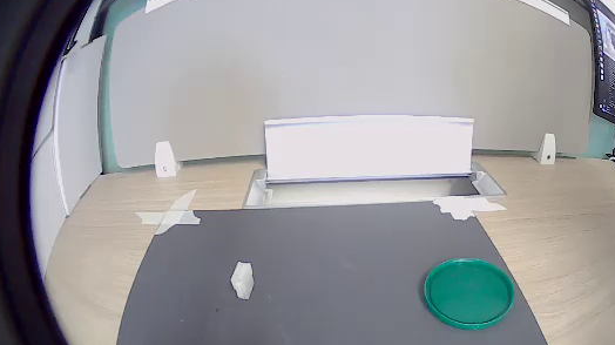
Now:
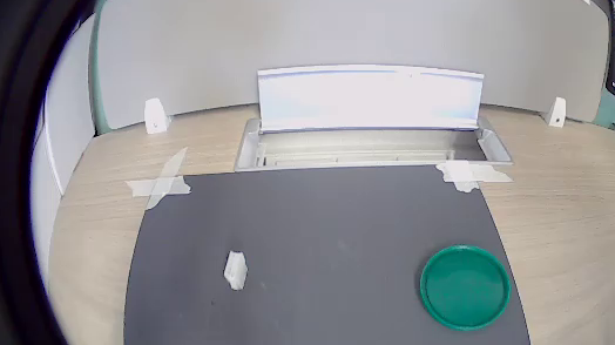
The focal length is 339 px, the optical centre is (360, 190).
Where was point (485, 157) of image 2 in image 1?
[479, 193]
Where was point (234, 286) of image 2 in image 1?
[240, 295]
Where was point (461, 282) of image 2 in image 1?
[465, 288]
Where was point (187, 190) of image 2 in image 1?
[196, 221]
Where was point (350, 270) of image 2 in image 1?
[354, 283]
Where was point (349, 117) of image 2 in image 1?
[350, 168]
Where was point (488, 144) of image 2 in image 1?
[482, 184]
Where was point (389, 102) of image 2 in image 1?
[386, 152]
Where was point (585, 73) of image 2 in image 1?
[570, 103]
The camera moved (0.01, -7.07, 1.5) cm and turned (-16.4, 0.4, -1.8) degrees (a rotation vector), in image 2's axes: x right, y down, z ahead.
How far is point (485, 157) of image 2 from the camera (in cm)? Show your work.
Match in image 1: (479, 193)
Lens distortion: too large to triangulate
Depth by eye: about 41.3 cm
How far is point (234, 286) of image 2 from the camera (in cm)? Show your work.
Match in image 1: (240, 295)
Lens distortion: too large to triangulate
Depth by eye: about 24.8 cm
